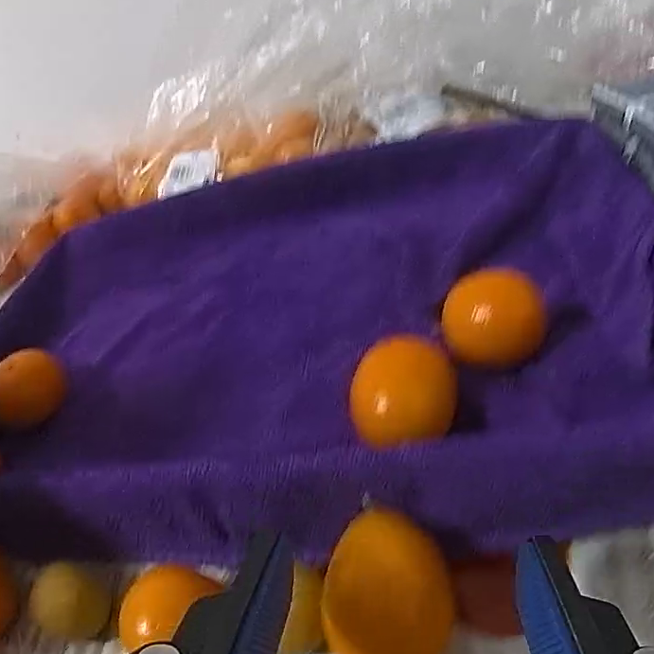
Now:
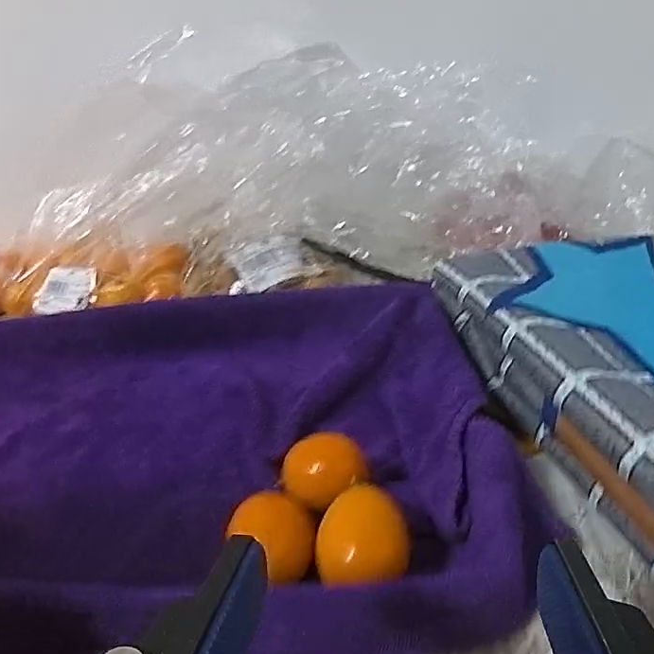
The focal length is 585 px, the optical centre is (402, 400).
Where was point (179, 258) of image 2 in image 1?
[309, 125]
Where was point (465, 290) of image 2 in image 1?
[630, 112]
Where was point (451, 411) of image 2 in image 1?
[633, 239]
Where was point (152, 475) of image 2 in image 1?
[293, 339]
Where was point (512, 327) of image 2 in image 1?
out of view
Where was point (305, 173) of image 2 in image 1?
[434, 22]
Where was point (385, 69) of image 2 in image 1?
out of view
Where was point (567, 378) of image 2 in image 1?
out of view
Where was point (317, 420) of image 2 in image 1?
[479, 262]
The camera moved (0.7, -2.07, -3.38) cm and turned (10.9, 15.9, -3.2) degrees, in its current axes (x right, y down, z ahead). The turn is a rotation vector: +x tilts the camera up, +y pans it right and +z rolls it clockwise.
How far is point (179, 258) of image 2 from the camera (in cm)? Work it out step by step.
Match in image 1: (309, 125)
Lens distortion: too large to triangulate
Depth ≈ 39.5 cm
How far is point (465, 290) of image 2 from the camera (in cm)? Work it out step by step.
Match in image 1: (630, 112)
Lens distortion: too large to triangulate
Depth ≈ 29.5 cm
